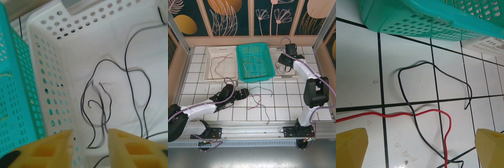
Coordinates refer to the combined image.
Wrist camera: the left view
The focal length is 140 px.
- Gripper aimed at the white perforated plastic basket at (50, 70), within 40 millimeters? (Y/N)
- N
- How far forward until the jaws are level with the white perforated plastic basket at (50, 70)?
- 135 millimeters
